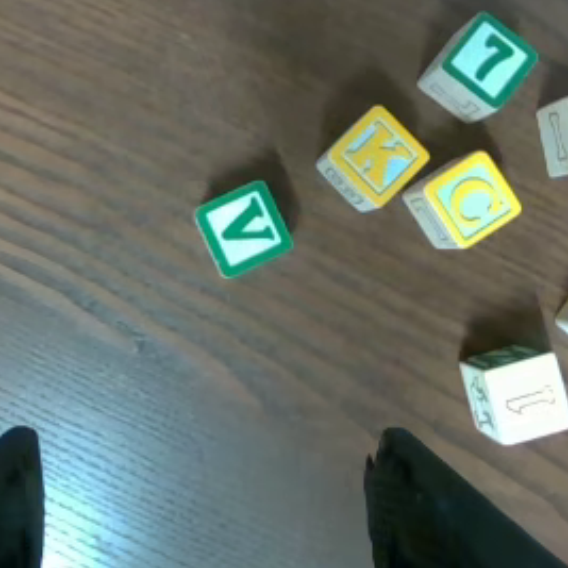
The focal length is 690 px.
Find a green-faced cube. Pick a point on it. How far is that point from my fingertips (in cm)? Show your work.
Where the fingertips would meet: at (194, 469), depth ≈ 9.5 cm
Green-faced cube: at (241, 222), depth ≈ 26.9 cm
Ahead = object depth - fingertip depth = 26.9 - 9.5 = 17.4 cm
Right of the fingertips ≈ 1.7 cm
Down from the fingertips ≈ -3.5 cm
Total distance = sqrt(ahead^2 + right^2 + down^2) = sqrt(17.4^2 + 1.7^2 + (-3.5)^2) = 17.8 cm
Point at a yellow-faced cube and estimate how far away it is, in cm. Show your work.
Pixel: (373, 160)
Edge pixels: (341, 192), (403, 130)
Size in pixels = sqrt((403 - 341)^2 + (192 - 130)^2) = 88 px
Physical size ≈ 3.4 cm
Depth = focal length * physical size / size in pixels = 690 * 3.4 / 88 = 26.7 cm
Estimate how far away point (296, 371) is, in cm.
29.7
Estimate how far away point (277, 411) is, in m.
0.296
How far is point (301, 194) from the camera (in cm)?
30.1
